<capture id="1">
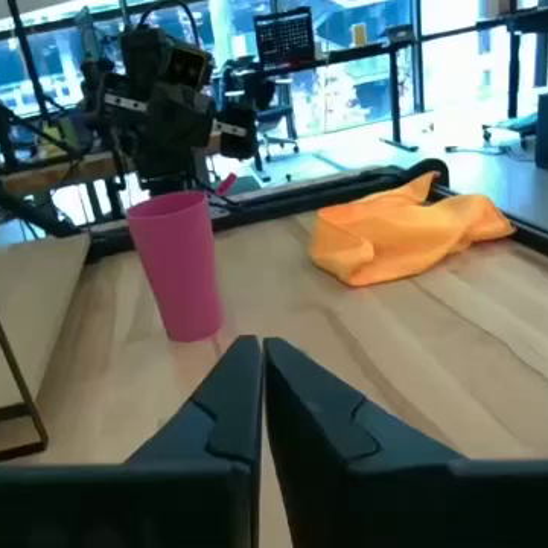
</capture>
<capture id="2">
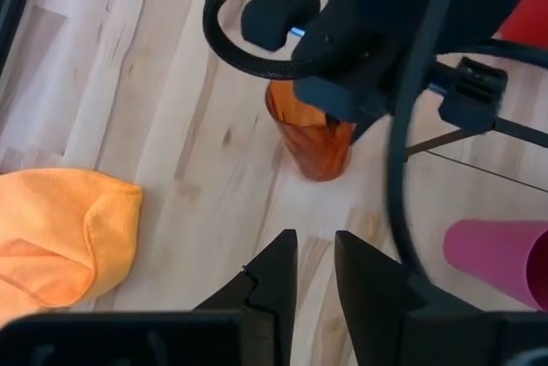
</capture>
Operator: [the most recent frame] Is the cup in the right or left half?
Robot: right
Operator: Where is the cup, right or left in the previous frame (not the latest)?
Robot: left
